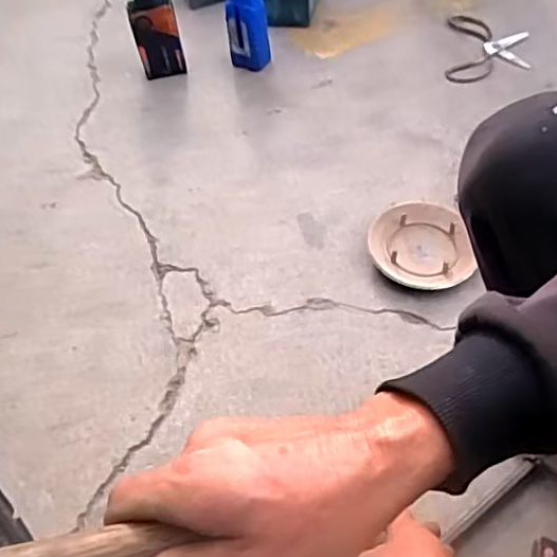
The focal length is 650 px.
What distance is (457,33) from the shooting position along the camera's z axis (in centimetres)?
117.7

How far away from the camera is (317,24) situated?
48.51 inches

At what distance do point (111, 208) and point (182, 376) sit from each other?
0.321 meters

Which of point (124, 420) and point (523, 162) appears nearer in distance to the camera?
point (523, 162)

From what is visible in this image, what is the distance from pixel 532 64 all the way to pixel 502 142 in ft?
2.653

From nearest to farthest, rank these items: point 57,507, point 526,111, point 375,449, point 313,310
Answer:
point 375,449, point 526,111, point 57,507, point 313,310

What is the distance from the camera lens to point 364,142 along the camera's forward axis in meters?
1.053

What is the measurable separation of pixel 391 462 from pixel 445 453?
0.025 m

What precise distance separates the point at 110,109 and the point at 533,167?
2.903 feet

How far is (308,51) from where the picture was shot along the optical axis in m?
1.183

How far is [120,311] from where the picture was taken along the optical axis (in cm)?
87.8

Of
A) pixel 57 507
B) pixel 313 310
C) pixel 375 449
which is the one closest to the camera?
pixel 375 449

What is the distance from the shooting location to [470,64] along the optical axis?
1130 mm

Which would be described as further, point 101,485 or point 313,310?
point 313,310

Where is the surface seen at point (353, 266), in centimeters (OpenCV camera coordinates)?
(10.4, -1.9, 88.7)

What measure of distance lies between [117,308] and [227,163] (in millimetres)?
300

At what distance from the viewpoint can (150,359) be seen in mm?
832

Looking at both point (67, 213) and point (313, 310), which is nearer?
point (313, 310)

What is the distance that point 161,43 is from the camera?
1144mm

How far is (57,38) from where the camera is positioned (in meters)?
1.312

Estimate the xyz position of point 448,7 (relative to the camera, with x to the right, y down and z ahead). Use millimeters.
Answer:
(336, -534, 1242)

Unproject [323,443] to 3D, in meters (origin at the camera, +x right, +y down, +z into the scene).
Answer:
(0.021, 0.073, 0.296)

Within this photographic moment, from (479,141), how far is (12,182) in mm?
827
